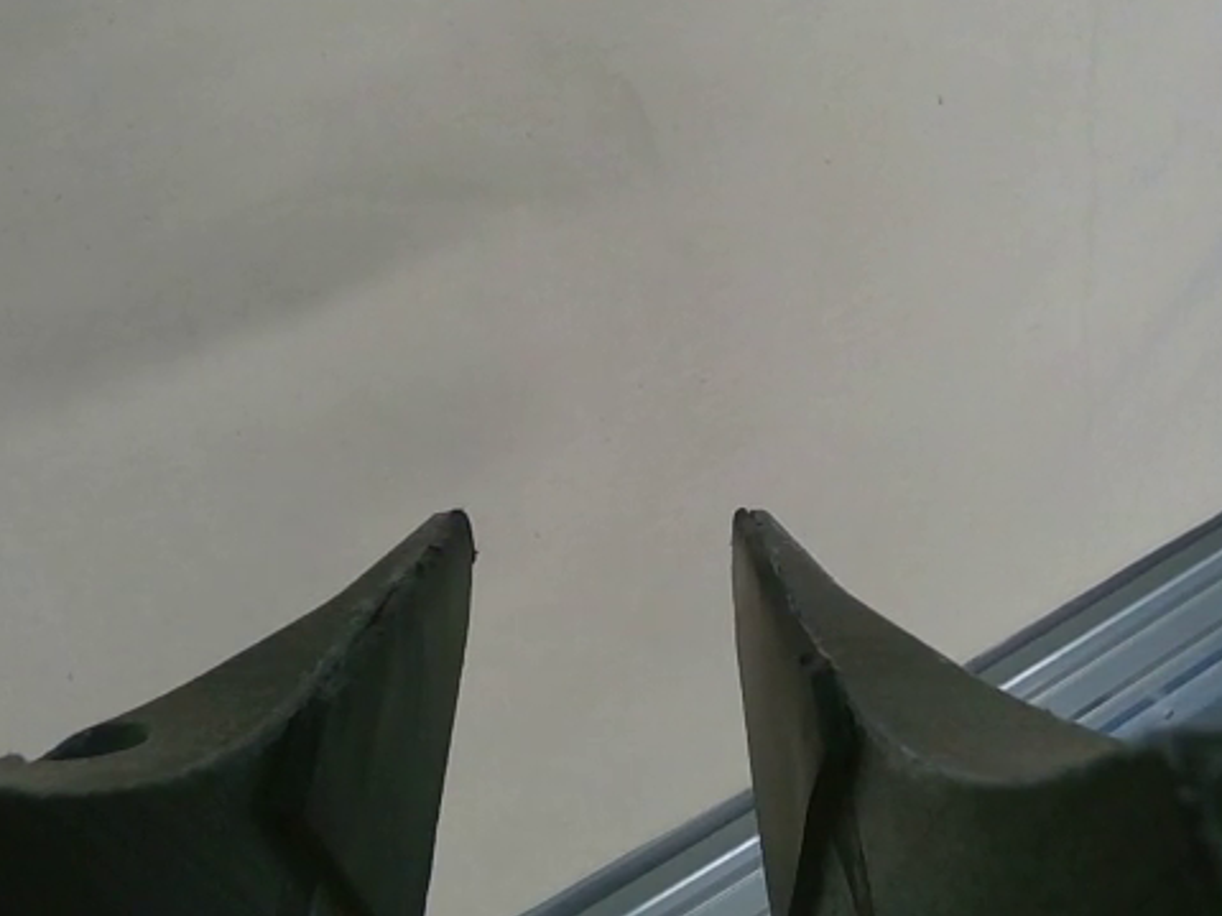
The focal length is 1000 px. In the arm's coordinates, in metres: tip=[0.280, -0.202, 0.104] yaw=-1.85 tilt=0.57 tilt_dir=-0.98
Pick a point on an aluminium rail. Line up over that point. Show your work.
Aluminium rail: pixel (1205, 583)
Spot straight below the gripper: (466, 318)
Offset right in the picture ≈ 0.298 m
Offset up in the picture ≈ -0.164 m
Picture right, in the arm's axes = (cos(yaw), sin(yaw)) = (cos(-1.85), sin(-1.85)) = (-0.276, -0.961)
Picture up, in the arm's axes = (-sin(yaw), cos(yaw)) = (0.961, -0.276)
Move = offset right × picture right + offset up × picture up = 0.298 × (-0.276, -0.961) + (-0.164) × (0.961, -0.276) = (-0.240, -0.241) m
Target = tip + move = (0.280, -0.202) + (-0.240, -0.241) = (0.040, -0.443) m
Length of the move = √((-0.240)² + (-0.241)²) = 0.340 m
Lined up already (within 0.02 m)? 0.340 ≥ 0.02, so no
